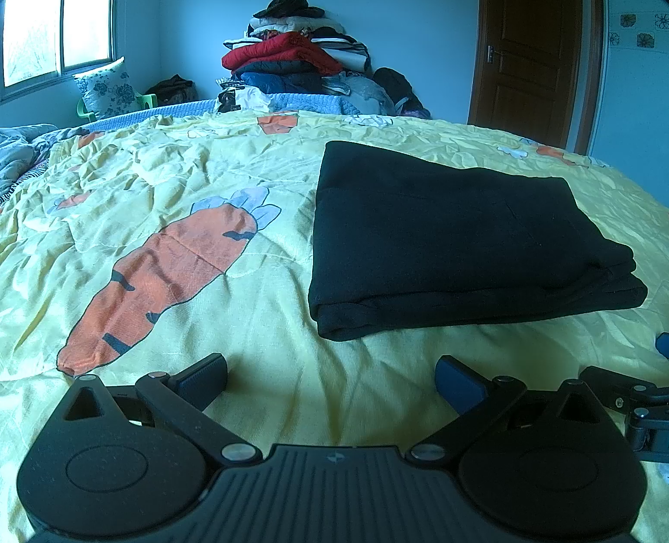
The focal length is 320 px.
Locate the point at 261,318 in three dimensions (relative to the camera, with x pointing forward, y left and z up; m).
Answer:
(0.172, 0.040, -0.025)

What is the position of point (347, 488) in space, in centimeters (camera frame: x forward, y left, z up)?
(5.0, -0.2, -4.0)

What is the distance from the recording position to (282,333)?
0.16 meters

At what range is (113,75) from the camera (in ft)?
4.83

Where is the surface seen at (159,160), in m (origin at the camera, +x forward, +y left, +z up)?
(0.385, 0.244, 0.158)

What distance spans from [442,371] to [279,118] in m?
0.62

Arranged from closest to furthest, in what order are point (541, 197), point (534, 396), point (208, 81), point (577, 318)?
point (534, 396) < point (577, 318) < point (541, 197) < point (208, 81)

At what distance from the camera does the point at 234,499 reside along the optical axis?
0.04 metres

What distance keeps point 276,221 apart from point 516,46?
2.58 m

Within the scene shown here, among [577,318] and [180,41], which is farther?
[180,41]

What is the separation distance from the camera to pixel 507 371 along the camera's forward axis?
0.14 metres

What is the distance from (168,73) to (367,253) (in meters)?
3.07

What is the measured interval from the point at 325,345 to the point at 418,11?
2.56 meters

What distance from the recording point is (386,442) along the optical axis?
11.8 centimetres

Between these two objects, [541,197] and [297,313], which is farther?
[541,197]

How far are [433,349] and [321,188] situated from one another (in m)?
0.16

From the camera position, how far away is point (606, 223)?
289mm

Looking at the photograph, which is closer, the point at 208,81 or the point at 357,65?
the point at 357,65

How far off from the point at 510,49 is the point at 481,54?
0.25 m

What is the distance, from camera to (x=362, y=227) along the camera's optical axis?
19.6cm

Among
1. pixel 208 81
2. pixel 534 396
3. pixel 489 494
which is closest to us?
pixel 489 494

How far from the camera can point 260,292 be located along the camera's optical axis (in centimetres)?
18.9

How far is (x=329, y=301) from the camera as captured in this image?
15.7cm
